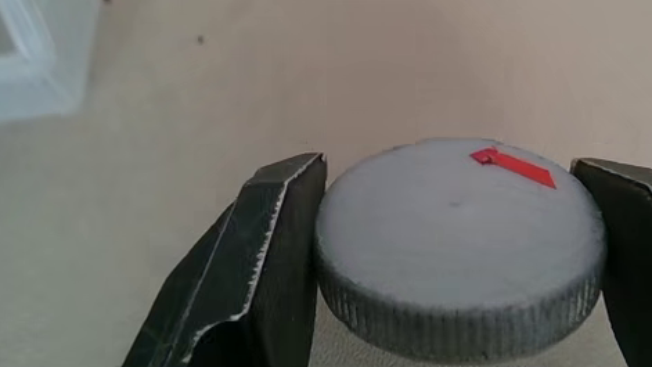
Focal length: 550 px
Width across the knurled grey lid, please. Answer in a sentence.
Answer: The real width of the knurled grey lid is roughly 42 millimeters.
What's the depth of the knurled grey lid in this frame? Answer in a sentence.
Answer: The knurled grey lid is at a depth of 77 millimeters.
